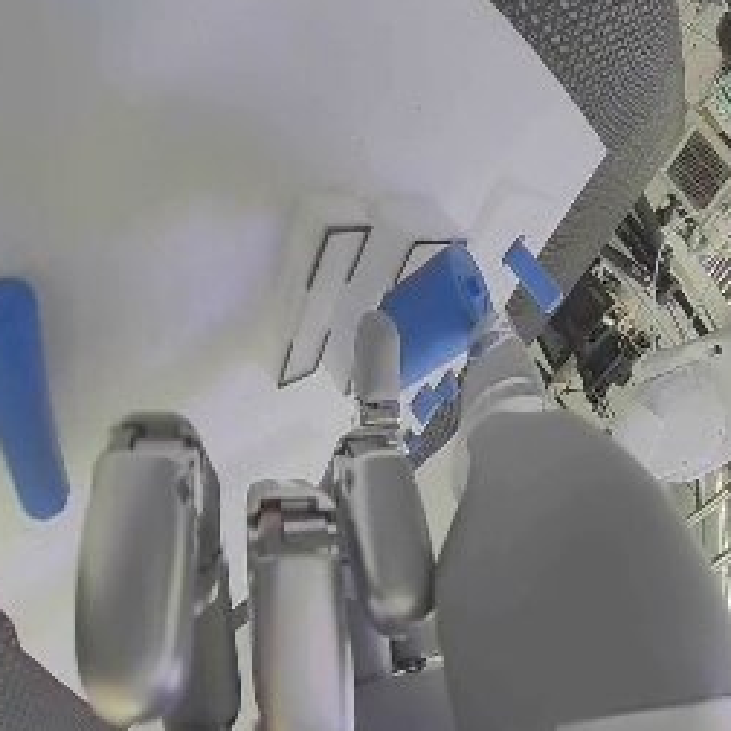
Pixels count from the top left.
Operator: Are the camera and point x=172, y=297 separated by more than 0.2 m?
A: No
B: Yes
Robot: A
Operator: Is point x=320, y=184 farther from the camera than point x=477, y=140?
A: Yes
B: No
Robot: B
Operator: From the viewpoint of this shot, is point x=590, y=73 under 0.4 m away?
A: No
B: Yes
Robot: B
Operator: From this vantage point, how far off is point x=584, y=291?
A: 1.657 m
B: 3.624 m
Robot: A
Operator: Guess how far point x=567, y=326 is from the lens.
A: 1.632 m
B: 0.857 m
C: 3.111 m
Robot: A
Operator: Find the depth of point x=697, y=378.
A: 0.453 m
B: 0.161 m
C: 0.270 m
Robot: C
